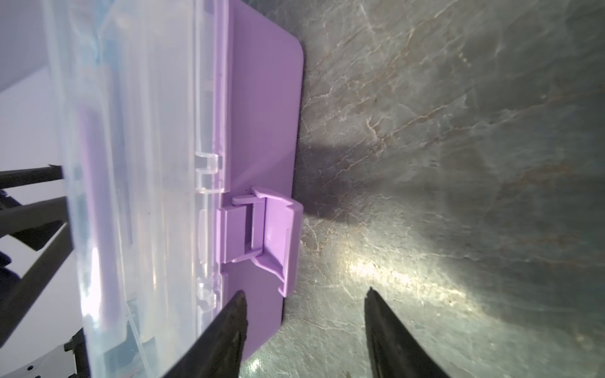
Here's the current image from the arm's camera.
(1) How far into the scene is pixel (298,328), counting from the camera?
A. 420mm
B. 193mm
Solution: B
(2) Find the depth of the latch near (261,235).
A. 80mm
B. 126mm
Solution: B
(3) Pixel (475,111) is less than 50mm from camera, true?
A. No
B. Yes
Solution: A
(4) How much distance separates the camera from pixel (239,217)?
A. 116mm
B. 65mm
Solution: A
